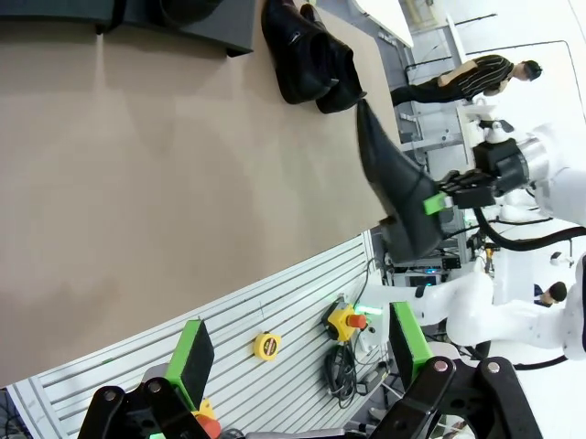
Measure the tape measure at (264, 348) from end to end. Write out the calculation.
Real size ≈ 5.8 cm
Edges: (262, 359), (269, 333)
Size in pixels = √((269 - 262)² + (359 - 333)²) = 27 px
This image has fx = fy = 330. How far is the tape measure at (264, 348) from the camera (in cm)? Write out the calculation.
Depth = focal length × real size / size in pixels = 330 × 5.8 / 27 = 70.9 cm
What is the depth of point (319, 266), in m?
0.875
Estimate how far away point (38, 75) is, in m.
0.272
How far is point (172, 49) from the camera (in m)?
0.418
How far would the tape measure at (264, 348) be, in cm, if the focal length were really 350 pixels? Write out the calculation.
Depth = focal length × real size / size in pixels = 350 × 5.8 / 27 = 75.2 cm
